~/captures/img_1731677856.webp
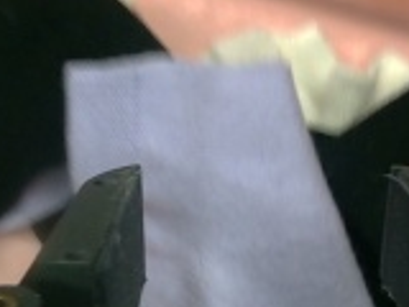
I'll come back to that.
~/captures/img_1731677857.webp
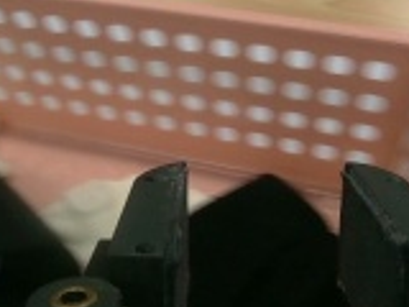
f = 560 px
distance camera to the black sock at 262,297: 19.3 centimeters.
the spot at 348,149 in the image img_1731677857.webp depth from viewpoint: 23.2 centimeters.
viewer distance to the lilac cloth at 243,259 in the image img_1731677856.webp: 13.1 centimeters.
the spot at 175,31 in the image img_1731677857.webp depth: 22.0 centimeters.
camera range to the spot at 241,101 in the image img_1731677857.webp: 23.4 centimeters.
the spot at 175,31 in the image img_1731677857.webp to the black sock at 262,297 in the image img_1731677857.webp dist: 10.7 centimeters.
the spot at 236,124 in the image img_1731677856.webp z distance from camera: 14.4 centimeters.
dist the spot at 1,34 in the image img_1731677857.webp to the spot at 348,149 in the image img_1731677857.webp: 15.9 centimeters.
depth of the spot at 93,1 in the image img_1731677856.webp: 16.4 centimeters.
